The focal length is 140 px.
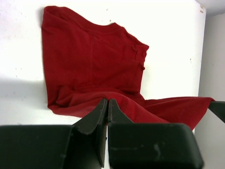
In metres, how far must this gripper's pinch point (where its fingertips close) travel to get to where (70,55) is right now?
0.19

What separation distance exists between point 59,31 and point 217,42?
2.383ft

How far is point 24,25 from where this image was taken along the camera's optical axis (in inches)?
10.03

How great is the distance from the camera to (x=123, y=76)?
15.46 inches

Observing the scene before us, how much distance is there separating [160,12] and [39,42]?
0.41m

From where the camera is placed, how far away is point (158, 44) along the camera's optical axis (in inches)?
18.90

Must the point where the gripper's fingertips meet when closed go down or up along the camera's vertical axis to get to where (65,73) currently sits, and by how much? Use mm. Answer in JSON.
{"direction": "up", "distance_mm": 41}

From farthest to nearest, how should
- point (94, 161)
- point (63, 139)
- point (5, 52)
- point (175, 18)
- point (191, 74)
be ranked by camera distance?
point (191, 74) > point (175, 18) > point (5, 52) > point (94, 161) > point (63, 139)

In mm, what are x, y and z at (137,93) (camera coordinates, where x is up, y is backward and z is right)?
(-25, -418, 75)

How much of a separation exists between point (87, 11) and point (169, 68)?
1.174 ft

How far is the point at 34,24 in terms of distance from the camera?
26.4cm

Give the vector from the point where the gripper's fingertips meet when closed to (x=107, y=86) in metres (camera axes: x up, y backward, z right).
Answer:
(0.012, -0.216, -0.008)

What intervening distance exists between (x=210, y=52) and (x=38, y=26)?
0.76 m

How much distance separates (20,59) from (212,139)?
82.9 centimetres

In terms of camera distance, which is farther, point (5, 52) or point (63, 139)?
point (5, 52)

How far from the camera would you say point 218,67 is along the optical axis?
2.146 feet

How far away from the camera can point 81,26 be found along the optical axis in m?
0.31

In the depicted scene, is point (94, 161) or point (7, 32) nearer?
point (94, 161)

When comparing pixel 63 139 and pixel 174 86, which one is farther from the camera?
pixel 174 86

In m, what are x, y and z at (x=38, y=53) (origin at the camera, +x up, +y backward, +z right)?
(0.063, -0.272, -0.146)

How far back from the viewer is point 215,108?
233 millimetres

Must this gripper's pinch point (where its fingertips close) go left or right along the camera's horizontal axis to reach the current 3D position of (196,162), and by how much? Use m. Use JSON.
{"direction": "right", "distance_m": 0.025}

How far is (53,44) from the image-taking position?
0.923 ft

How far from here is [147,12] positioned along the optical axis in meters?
0.44

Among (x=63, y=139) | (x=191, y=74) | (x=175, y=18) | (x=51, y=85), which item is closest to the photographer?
(x=63, y=139)

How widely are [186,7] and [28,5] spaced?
585mm

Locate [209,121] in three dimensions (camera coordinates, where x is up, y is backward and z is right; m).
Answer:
(-0.179, -0.675, 0.476)
